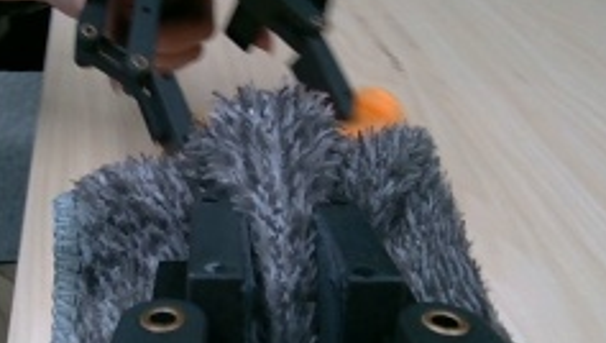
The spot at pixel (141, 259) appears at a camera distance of 8.6 centimeters.
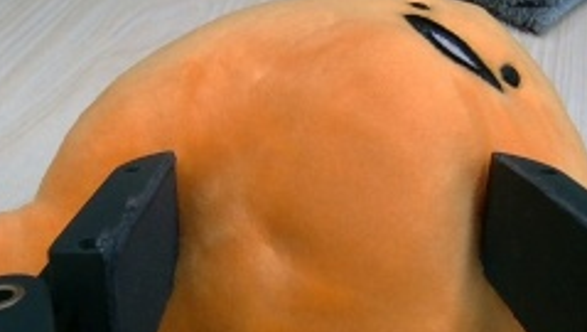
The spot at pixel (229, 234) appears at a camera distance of 9.6 centimeters.
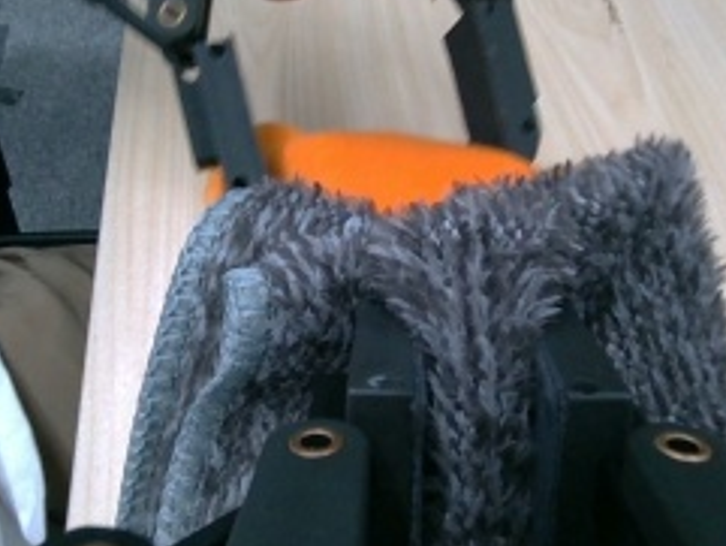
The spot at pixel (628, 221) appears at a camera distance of 8.6 centimeters.
